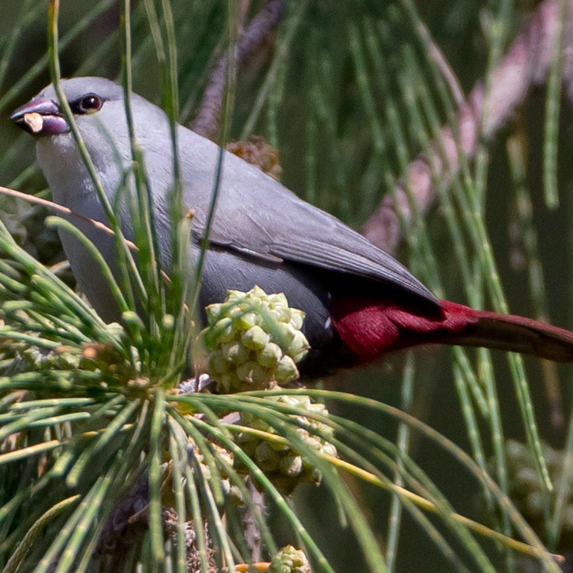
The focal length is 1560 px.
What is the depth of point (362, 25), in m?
0.320
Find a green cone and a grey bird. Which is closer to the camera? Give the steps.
Green cone: pixel (253, 341), depth: about 21.3 cm
Grey bird: pixel (258, 240), depth: about 28.6 cm
Compare the depths: 21.3 < 28.6
Answer: green cone
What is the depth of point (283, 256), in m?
0.290
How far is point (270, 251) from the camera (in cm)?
28.8
